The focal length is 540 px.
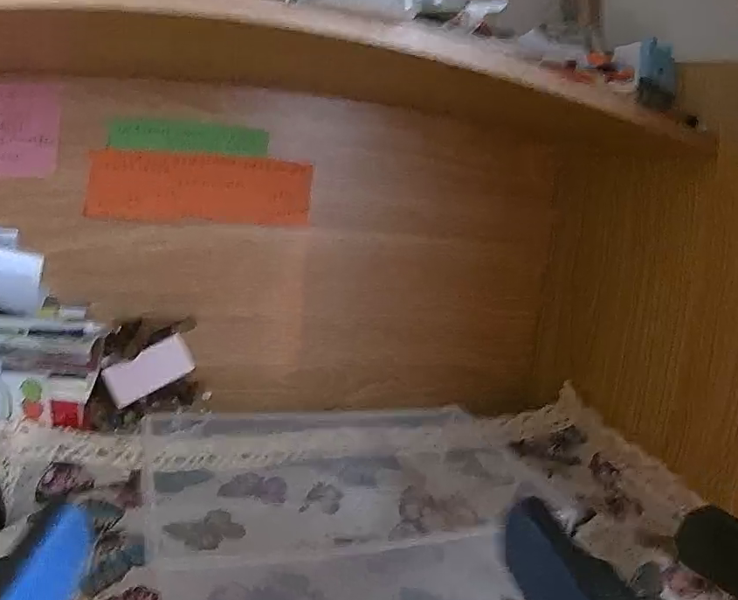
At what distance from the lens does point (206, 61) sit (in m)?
0.350

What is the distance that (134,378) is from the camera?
395 mm

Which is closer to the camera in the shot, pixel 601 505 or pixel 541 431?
pixel 601 505

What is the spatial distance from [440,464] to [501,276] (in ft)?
0.776

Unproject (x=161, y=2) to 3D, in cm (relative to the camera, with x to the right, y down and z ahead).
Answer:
(-9.6, -15.0, 22.1)

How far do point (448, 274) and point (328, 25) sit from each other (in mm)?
360

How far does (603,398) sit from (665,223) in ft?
0.645

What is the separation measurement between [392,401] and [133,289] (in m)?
0.304

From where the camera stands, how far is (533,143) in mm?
586

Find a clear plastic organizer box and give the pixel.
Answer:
[314, 507]

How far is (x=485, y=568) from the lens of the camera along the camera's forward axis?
291 millimetres

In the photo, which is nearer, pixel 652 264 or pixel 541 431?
pixel 652 264

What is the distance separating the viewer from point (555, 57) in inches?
13.85

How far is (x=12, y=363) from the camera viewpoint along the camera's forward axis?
0.310m

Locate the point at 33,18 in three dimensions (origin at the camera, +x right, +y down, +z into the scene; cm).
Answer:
(-16.9, -15.7, 21.5)

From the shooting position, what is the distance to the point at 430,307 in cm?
58.4

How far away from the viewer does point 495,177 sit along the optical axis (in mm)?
578

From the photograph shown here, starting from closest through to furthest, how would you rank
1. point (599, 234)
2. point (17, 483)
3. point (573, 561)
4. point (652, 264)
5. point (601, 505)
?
point (573, 561) → point (17, 483) → point (601, 505) → point (652, 264) → point (599, 234)

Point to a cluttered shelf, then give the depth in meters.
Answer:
(210, 17), 0.238 meters
